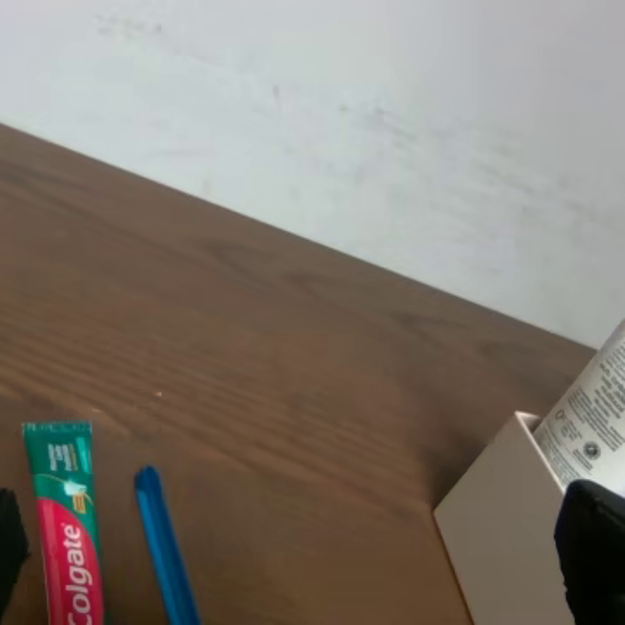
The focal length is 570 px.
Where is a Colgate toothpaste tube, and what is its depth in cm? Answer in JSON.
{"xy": [58, 441], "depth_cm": 28.3}
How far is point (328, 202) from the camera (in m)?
0.61
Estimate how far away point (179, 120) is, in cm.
57.0
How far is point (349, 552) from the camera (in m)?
0.31
